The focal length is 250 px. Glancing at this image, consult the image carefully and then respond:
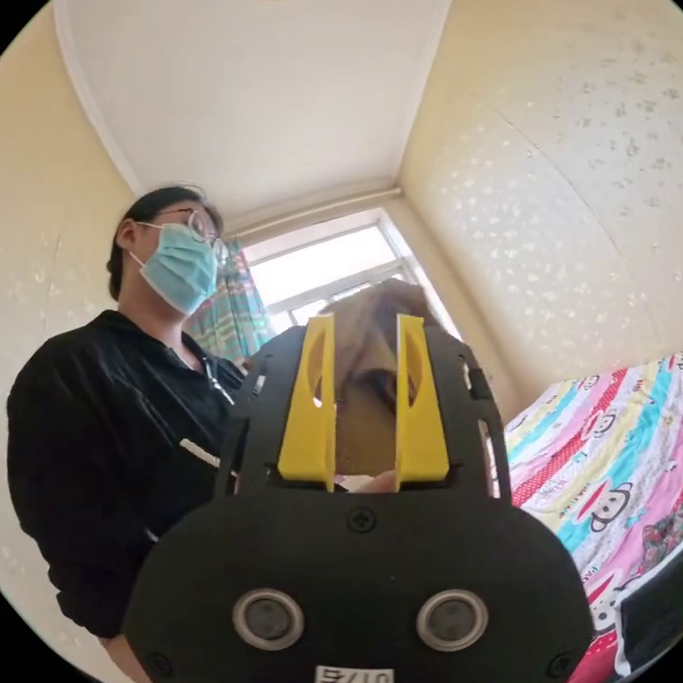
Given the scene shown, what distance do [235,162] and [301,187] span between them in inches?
29.39

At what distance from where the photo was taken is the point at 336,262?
2.61 m

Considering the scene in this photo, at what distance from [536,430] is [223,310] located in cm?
247.2

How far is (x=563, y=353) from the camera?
1.45m

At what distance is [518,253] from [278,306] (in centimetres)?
217.8

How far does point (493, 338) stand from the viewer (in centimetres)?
222.4

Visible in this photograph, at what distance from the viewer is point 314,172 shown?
2.10 metres

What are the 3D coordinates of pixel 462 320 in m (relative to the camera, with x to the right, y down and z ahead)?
(1.192, -0.198, 2.265)

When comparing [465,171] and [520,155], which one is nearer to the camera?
[520,155]

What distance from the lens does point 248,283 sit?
213.6cm

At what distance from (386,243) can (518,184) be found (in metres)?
1.67

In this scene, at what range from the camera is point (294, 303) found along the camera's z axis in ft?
7.93

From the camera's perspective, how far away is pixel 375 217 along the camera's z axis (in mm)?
2680

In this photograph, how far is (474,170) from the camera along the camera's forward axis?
147.5cm

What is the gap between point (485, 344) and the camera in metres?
2.21

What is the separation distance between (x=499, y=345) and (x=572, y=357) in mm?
830

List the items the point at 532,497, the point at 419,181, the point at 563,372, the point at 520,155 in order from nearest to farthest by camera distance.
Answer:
the point at 532,497, the point at 520,155, the point at 563,372, the point at 419,181

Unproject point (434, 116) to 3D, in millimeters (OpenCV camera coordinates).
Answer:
(770, -1915, 1481)

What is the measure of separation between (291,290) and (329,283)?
394 mm

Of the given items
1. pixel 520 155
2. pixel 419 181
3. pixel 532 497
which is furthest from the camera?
pixel 419 181

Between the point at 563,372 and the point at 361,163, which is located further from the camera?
the point at 361,163

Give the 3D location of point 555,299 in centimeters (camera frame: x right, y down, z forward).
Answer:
(154.0, -27.7, 135.8)

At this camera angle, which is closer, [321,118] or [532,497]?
[532,497]
